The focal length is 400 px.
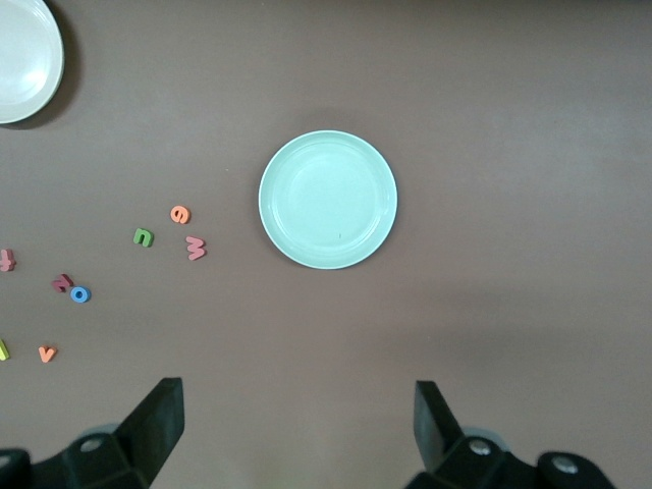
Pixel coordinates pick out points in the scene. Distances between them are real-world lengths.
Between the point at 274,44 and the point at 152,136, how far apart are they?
222 millimetres

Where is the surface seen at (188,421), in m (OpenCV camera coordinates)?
(-0.228, 0.286, 0.640)

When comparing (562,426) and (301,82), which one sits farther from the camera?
(562,426)

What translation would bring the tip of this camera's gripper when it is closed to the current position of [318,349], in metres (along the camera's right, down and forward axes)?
(-0.005, 0.104, 0.459)

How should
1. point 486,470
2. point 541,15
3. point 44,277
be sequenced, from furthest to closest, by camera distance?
point 44,277 → point 541,15 → point 486,470

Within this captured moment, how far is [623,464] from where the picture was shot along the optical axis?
2.127 feet

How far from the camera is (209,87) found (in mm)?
566

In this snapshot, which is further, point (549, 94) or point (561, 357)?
point (561, 357)

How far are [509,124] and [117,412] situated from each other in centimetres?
76.1

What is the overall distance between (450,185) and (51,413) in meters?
0.733

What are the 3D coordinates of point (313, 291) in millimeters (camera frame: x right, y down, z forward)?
(-24, 71, 610)

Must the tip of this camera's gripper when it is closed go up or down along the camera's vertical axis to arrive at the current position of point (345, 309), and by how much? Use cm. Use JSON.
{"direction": "down", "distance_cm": 3.8}

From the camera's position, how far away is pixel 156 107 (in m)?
0.570

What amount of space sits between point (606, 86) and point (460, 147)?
0.228 metres

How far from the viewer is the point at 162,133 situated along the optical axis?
0.576 m

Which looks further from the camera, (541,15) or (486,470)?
(541,15)

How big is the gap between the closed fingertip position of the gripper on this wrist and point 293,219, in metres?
0.439

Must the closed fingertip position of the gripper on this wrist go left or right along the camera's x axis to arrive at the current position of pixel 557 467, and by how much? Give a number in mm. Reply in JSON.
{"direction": "right", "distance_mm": 67}

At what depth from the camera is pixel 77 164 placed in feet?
1.905

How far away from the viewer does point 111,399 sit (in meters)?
0.634

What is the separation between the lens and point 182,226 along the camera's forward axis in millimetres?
595

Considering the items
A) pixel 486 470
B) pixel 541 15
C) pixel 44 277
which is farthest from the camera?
pixel 44 277

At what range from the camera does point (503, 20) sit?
55.7 cm

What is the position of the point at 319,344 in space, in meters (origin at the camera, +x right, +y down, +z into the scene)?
(-0.015, 0.156, 0.622)

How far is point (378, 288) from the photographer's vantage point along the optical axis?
2.002 ft

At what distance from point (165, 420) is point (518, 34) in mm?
649

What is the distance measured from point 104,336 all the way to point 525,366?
672 mm
